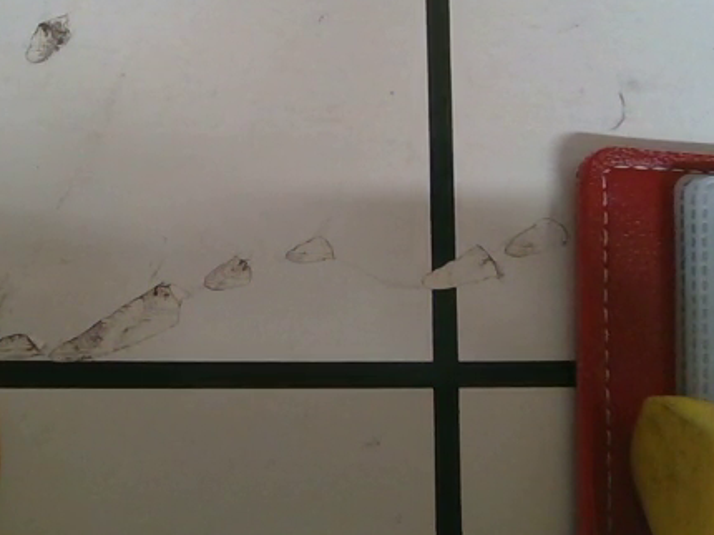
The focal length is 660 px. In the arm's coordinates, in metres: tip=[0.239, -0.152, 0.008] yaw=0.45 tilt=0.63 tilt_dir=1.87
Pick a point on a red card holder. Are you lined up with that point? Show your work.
Red card holder: pixel (626, 251)
Spot straight below the gripper: (307, 422)
Gap right in the picture: about 0.048 m
Gap up in the picture: about 0.024 m
Picture right, in the arm's axes = (cos(yaw), sin(yaw)) = (cos(0.45), sin(0.45)) = (0.900, 0.435)
Picture up, in the arm's axes = (-sin(yaw), cos(yaw)) = (-0.435, 0.900)
Move = gap right * picture right + gap up * picture up = 0.048 * (0.900, 0.435) + 0.024 * (-0.435, 0.900) = (0.033, 0.042) m
Target = tip + move = (0.239, -0.152) + (0.033, 0.042) = (0.272, -0.110) m
Length of the move = sqrt(0.033^2 + 0.042^2) = 0.053 m
Lined up (within 0.02 m)? 0.053 >= 0.02, so no
